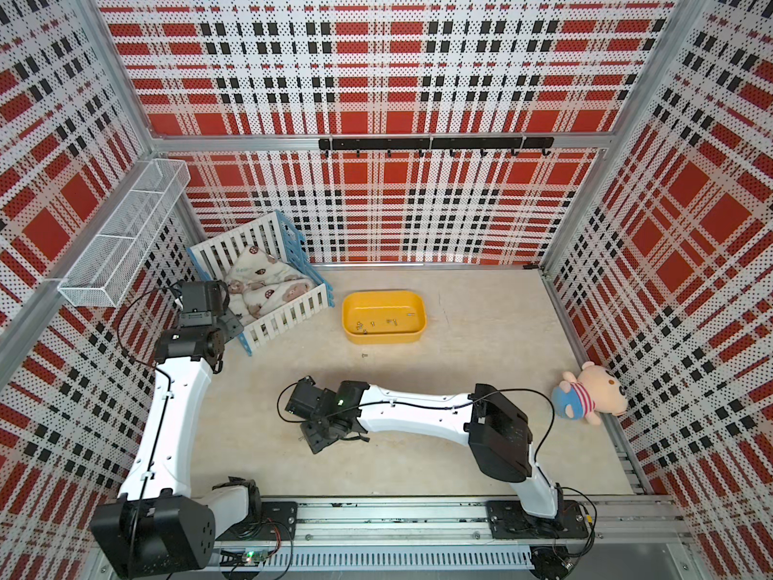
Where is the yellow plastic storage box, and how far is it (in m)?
(369, 317), 1.089 m
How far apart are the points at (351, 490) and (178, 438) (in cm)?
48.0
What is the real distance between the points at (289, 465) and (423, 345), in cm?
47.5
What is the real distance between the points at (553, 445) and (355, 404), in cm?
30.7
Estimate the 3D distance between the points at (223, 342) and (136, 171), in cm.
56.8
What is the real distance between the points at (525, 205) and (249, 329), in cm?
90.7
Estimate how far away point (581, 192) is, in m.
1.038
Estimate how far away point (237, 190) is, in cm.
105.1
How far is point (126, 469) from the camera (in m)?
0.836
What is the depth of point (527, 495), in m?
0.623
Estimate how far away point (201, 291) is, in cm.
56.8
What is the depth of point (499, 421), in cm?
52.3
